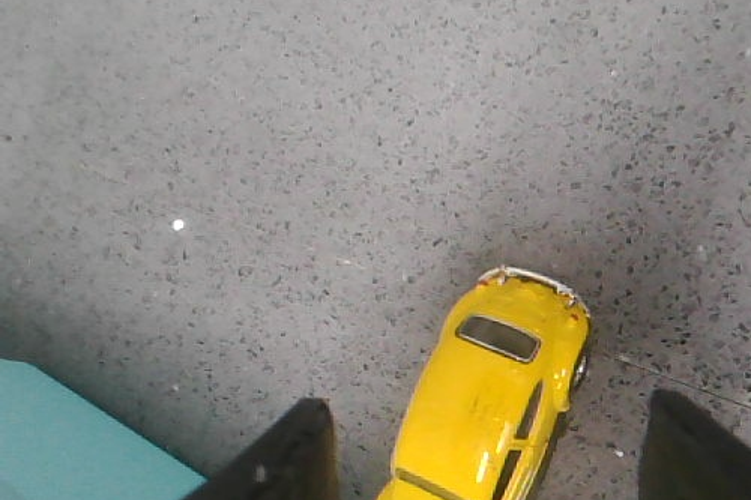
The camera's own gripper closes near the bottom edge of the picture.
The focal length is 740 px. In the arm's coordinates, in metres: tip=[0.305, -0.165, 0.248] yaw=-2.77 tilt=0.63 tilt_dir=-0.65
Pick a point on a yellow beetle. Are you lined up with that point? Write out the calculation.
Yellow beetle: pixel (508, 359)
Going straight down, the gripper lands at: (616, 445)
Error right in the picture: about -0.028 m
Error up in the picture: about 0.026 m
Picture right, in the arm's axes = (cos(yaw), sin(yaw)) = (cos(-2.77), sin(-2.77)) = (-0.932, -0.363)
Picture up, in the arm's axes = (-sin(yaw), cos(yaw)) = (0.363, -0.932)
Move = error right * picture right + error up * picture up = -0.028 * (-0.932, -0.363) + 0.026 * (0.363, -0.932) = (0.036, -0.014) m
Goal = tip + move = (0.305, -0.165) + (0.036, -0.014) = (0.341, -0.179) m
Length of the move = sqrt(0.036^2 + (-0.014)^2) = 0.039 m
Lined up (within 0.02 m)? 0.039 >= 0.02, so no
